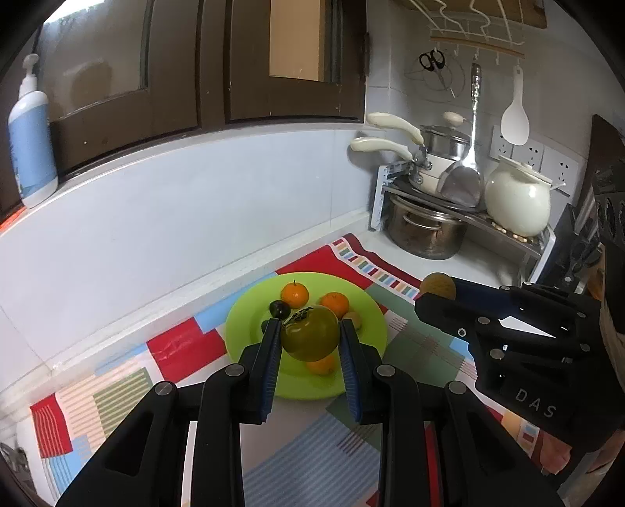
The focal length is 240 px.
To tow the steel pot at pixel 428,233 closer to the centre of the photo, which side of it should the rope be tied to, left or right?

Left.

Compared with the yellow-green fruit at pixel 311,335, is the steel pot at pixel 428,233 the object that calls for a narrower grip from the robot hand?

No.

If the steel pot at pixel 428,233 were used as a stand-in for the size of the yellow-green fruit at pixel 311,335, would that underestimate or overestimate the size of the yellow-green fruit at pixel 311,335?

Overestimate.

